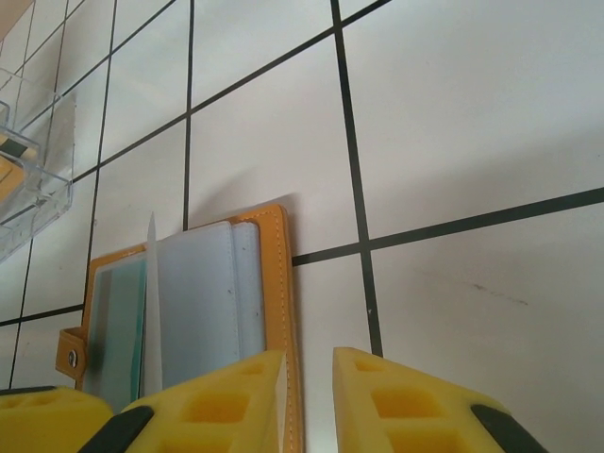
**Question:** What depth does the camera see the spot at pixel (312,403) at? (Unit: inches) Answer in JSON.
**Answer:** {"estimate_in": 5.2}

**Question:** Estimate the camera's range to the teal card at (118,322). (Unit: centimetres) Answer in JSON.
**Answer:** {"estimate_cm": 19.6}

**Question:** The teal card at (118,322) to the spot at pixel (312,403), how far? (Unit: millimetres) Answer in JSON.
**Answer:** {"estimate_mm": 120}

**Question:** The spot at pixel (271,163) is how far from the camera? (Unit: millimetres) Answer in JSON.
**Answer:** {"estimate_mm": 169}

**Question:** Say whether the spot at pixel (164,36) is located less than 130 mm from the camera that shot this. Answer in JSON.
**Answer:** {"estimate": false}

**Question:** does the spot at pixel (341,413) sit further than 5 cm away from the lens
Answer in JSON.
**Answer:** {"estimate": true}

